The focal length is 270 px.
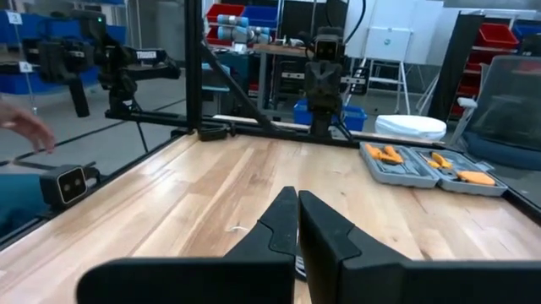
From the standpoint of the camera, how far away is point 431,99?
14.279ft

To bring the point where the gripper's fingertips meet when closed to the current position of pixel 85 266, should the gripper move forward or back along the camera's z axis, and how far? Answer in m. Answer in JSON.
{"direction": "forward", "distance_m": 0.184}

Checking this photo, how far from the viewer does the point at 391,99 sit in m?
4.866

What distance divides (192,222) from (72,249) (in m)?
0.139

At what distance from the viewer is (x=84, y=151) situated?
235.4 cm

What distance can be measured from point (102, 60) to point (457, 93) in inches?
180.19

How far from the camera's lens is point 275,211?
0.267 feet

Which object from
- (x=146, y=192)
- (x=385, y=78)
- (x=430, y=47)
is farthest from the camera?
(x=385, y=78)

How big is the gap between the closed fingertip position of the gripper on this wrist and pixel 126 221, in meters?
0.343

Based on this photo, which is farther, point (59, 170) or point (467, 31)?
point (467, 31)

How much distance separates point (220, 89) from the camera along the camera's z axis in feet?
8.250

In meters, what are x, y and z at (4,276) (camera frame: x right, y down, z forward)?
(-0.269, 0.124, 0.274)

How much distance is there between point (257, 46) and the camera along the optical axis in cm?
244.6

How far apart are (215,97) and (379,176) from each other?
92.72 inches

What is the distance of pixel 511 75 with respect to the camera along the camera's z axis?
196.4 cm

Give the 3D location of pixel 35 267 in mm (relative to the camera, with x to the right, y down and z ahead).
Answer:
(-250, 120, 287)

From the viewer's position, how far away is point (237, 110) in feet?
9.686

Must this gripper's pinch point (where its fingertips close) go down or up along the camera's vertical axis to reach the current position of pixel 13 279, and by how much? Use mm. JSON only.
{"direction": "down", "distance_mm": 107}

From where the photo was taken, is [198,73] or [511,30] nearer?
[198,73]

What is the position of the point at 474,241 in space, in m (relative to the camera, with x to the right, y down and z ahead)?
(0.294, 0.127, 0.392)

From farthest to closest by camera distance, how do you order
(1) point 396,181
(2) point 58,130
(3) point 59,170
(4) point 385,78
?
(4) point 385,78 > (2) point 58,130 > (1) point 396,181 > (3) point 59,170

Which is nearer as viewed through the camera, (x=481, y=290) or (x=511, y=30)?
(x=481, y=290)

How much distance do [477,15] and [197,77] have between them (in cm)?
458.6

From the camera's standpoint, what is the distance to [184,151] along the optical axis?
622 millimetres

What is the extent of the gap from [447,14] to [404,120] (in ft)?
11.811

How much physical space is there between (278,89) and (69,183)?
10.493ft

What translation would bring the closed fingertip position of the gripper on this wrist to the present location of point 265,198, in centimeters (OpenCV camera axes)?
(-2.2, 5.6, 35.2)
